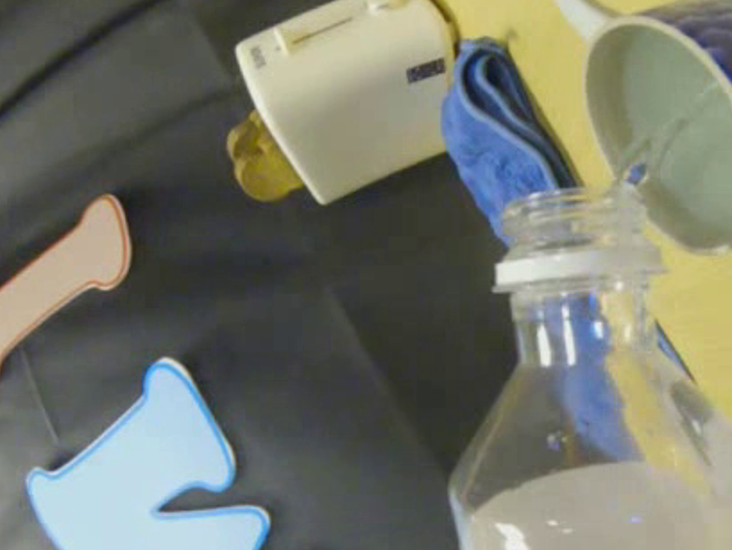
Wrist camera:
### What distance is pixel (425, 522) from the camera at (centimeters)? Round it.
55 centimeters.

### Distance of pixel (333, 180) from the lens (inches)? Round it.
23 inches.

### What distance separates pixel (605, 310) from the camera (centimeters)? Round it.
10 centimeters.

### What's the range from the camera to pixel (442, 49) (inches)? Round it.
18 inches.

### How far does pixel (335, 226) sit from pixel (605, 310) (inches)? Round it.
22 inches.

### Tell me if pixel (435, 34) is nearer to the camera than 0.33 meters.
No.

